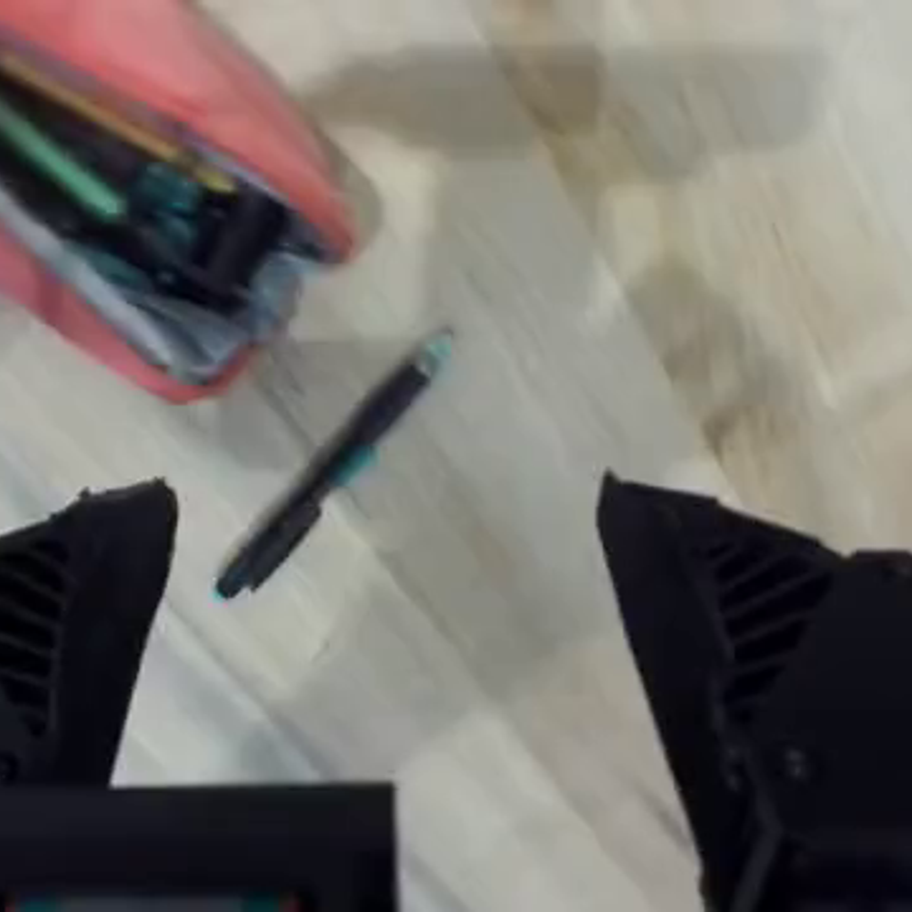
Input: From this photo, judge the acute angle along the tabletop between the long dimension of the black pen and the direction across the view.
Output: Approximately 49°.
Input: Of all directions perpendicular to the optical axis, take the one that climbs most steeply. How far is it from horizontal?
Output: Approximately 24°.
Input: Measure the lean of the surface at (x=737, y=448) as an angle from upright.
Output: Approximately 90°.
